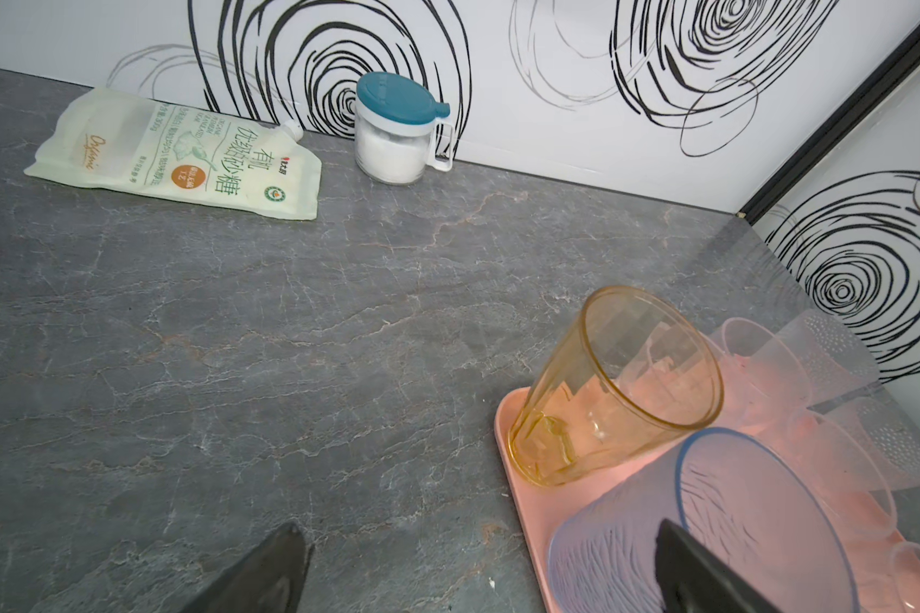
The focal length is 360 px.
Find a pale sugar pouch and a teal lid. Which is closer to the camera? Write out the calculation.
Pale sugar pouch: at (128, 143), depth ~ 32.7 cm
Teal lid: at (392, 96), depth ~ 38.0 cm
Comparison: 32.7 < 38.0
Closer to the camera: pale sugar pouch
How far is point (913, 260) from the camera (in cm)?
54.3
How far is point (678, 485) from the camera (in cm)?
14.9
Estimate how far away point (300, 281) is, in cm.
31.9
